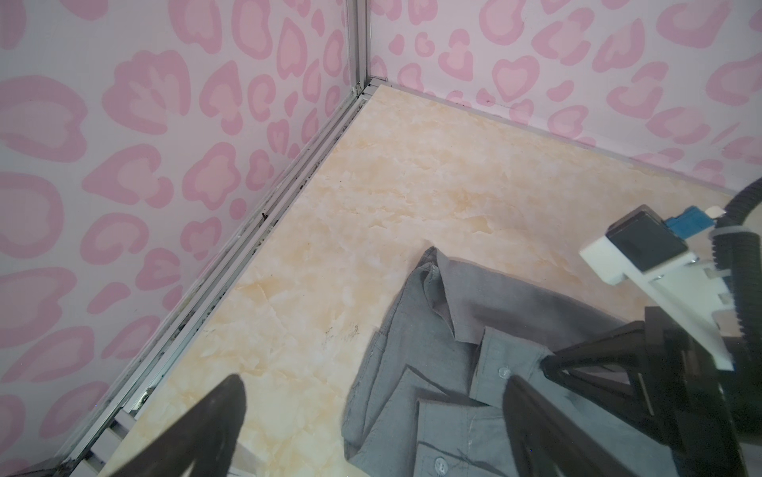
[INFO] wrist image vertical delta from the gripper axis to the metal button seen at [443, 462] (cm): down: 19.6
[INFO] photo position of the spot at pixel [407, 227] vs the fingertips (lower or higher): higher
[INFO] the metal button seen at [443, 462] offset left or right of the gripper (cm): right: 6.9
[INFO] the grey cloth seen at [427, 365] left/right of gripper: right
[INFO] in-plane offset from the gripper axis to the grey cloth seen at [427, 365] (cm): right: 6.7, down: 16.8
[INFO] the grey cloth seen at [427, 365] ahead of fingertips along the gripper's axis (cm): 14.9
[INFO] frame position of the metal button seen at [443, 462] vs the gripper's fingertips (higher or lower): lower
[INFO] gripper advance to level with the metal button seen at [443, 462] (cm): 7.2
